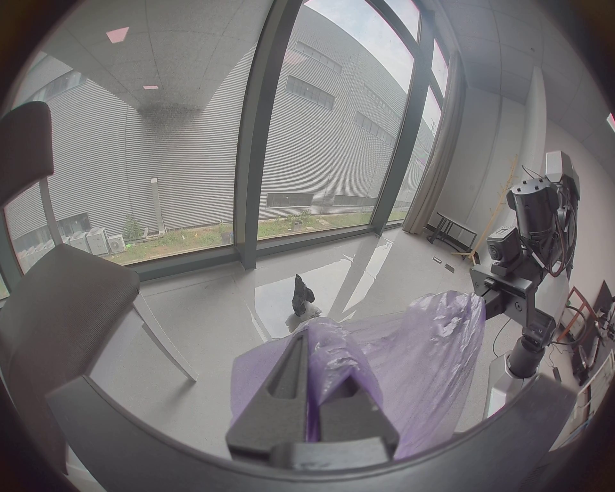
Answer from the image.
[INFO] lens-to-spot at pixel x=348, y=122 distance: 923 mm
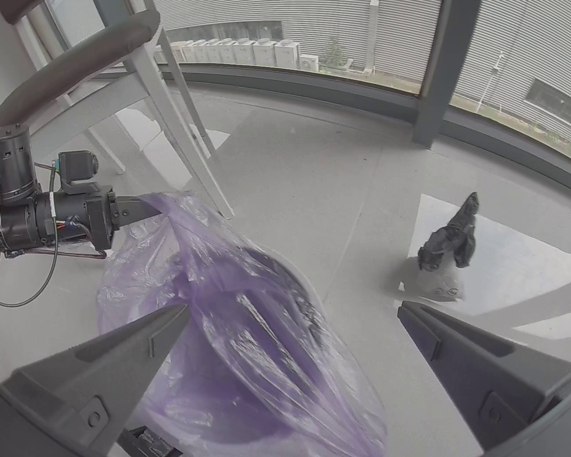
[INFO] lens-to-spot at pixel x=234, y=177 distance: 618 mm
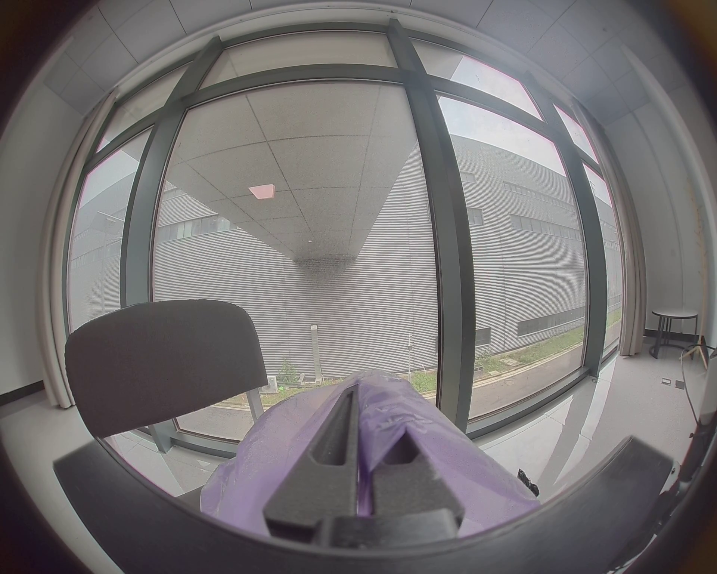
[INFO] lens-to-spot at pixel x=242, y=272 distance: 745 mm
